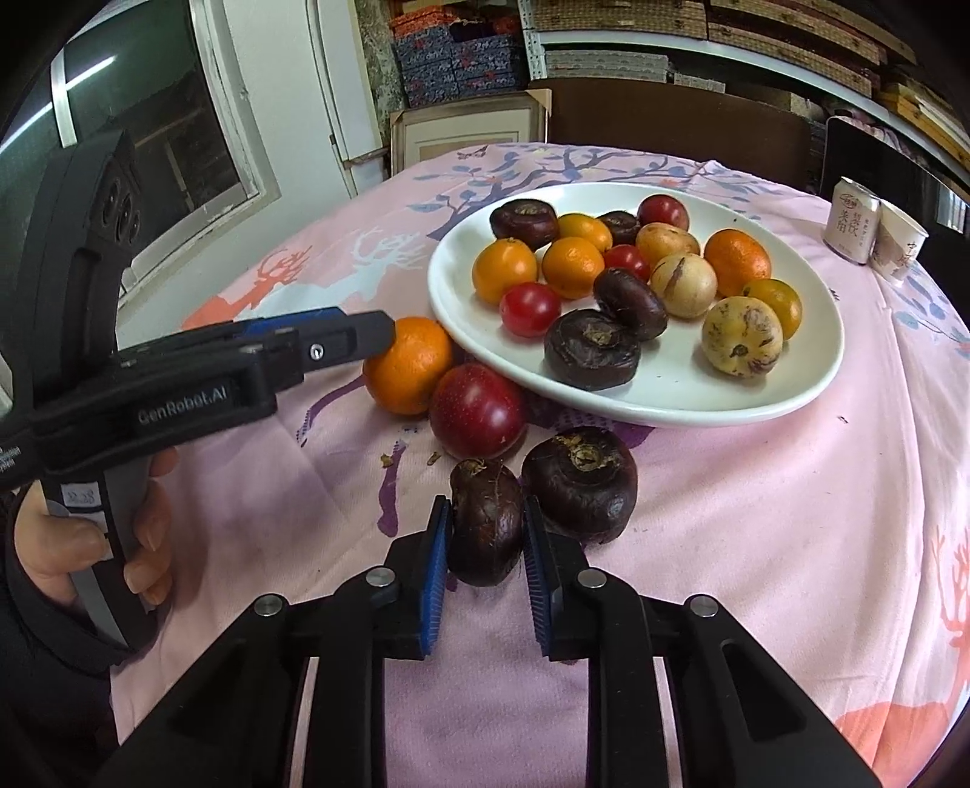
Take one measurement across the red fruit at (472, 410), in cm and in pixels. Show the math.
Real size ≈ 3.8 cm
Opposite edges: (429, 413), (525, 408)
Apparent size = sqrt((525 - 429)^2 + (413 - 408)^2) = 96 px
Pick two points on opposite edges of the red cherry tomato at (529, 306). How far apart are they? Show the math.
Real size ≈ 3.0 cm
Opposite edges: (509, 331), (547, 285)
Apparent size = sqrt((547 - 509)^2 + (331 - 285)^2) = 60 px
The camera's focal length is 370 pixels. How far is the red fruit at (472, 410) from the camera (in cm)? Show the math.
Depth = focal length * real size / apparent size = 370 * 3.8 / 96 = 14.6 cm
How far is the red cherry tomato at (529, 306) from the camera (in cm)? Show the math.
Depth = focal length * real size / apparent size = 370 * 3.0 / 60 = 18.5 cm
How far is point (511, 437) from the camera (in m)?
0.146
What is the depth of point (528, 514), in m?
0.110
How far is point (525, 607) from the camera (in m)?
0.117
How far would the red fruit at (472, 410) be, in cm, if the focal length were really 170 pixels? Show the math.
Depth = focal length * real size / apparent size = 170 * 3.8 / 96 = 6.7 cm
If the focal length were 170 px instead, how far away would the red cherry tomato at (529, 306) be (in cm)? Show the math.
Depth = focal length * real size / apparent size = 170 * 3.0 / 60 = 8.5 cm
